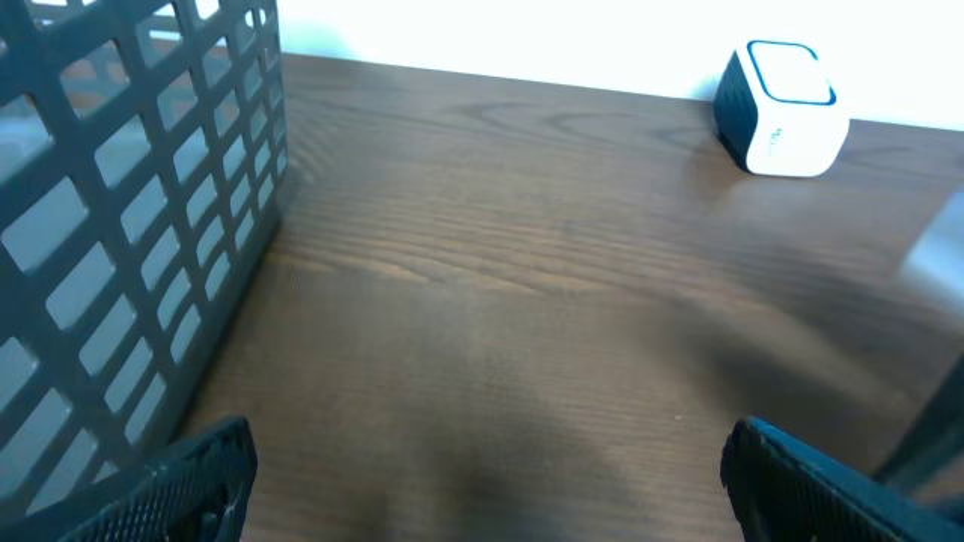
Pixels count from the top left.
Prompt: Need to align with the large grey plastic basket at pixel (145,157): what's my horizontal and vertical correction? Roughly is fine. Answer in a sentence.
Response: The offset is 12 centimeters left and 3 centimeters up.

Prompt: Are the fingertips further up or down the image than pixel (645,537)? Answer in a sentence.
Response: In the image, the fingertips appear further up.

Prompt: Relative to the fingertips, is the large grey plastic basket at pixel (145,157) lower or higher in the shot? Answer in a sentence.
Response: In the shot, the large grey plastic basket at pixel (145,157) appears higher than the fingertips.

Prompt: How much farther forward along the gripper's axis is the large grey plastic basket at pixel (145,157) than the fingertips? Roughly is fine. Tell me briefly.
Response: Roughly 10 centimeters ahead of the tips.

